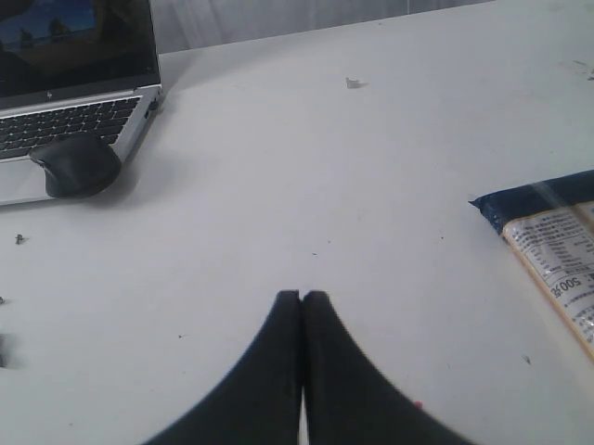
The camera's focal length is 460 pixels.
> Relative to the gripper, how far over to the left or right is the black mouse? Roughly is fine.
190 mm to the left.
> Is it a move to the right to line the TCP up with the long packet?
Yes.
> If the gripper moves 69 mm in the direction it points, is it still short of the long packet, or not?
Yes.
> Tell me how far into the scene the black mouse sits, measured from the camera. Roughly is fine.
~404 mm.
